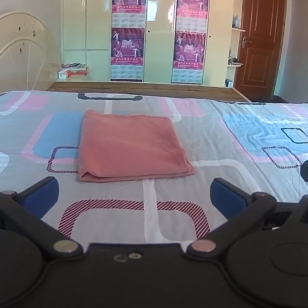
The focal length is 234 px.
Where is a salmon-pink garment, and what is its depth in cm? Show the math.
Location: (131, 146)
Opposite edges: (79, 145), (185, 151)
Apparent size = sqrt((185 - 79)^2 + (151 - 145)^2) = 106 px
Physical size: about 25.4 cm
Depth = focal length * physical size / apparent size = 234 * 25.4 / 106 = 56.1 cm
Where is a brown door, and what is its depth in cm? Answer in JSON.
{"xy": [260, 37], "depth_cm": 302.8}
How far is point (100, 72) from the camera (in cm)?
273.7
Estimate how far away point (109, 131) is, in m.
0.62
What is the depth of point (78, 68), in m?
2.54
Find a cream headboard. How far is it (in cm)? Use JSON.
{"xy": [15, 52], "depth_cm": 137.5}
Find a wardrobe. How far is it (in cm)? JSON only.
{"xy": [159, 21], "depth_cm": 251.8}
